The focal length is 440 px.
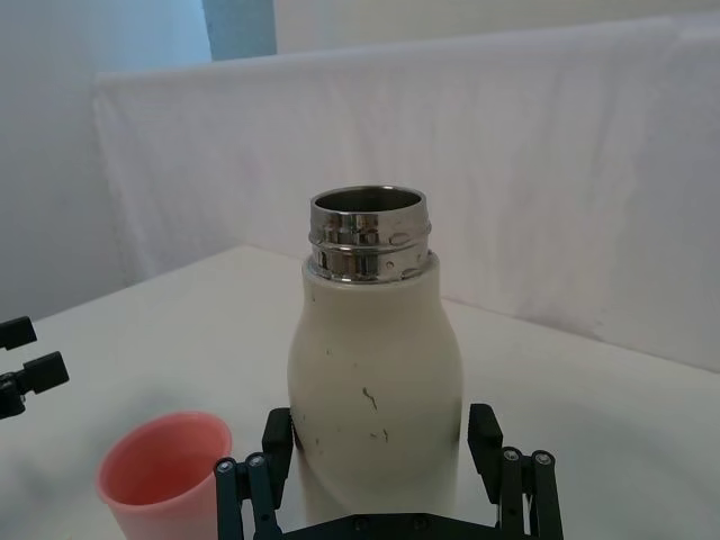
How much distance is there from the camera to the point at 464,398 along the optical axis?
396mm

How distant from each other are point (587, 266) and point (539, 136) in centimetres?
13.8

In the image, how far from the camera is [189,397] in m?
0.418

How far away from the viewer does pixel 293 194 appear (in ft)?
2.171

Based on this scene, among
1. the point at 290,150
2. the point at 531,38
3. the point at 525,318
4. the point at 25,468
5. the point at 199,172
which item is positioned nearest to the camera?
the point at 25,468

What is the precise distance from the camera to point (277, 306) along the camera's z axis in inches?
23.26

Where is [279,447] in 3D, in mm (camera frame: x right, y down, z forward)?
(-30, 59, 154)

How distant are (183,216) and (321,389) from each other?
79.4 cm

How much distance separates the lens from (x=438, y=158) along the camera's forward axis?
504 millimetres

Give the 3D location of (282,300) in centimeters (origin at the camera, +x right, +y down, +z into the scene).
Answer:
(-11.1, 3.2, 60.5)

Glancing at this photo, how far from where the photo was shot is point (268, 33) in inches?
34.73

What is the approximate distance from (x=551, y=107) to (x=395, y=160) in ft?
0.611

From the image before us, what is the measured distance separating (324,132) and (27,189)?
2.025 ft

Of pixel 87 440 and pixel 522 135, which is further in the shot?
pixel 522 135

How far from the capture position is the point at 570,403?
15.01 inches

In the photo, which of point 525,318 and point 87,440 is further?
point 525,318

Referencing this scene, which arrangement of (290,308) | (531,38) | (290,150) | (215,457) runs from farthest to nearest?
(290,150) > (290,308) > (531,38) > (215,457)

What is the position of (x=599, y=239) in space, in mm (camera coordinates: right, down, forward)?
(228, -37, 429)

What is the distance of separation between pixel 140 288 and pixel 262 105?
33.4cm

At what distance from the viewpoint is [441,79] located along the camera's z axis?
0.473 meters

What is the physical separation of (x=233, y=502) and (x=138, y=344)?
446mm

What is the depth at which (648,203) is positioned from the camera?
1.287ft
